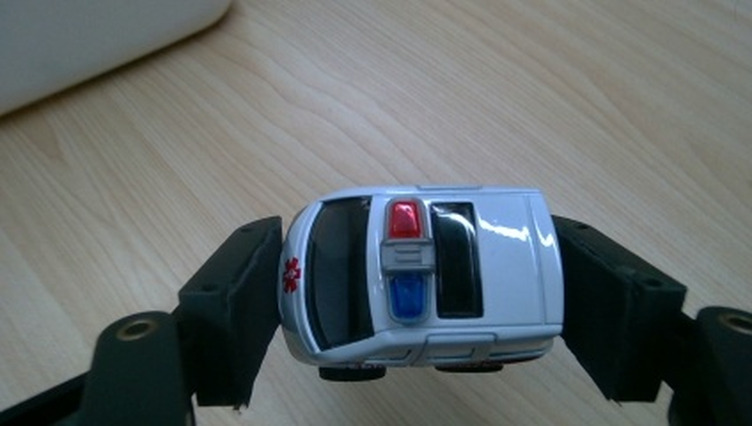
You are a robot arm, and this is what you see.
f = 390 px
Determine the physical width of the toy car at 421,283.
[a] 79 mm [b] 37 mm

b

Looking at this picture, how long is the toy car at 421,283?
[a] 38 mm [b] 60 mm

b

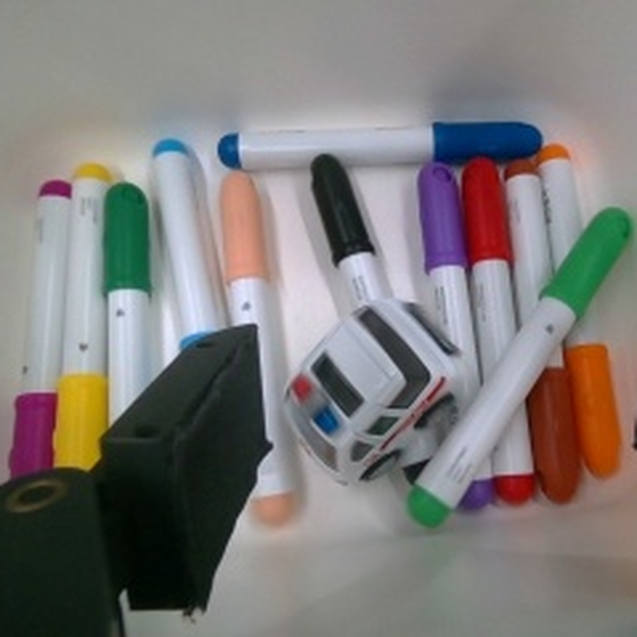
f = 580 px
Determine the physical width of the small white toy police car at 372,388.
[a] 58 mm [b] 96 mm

a

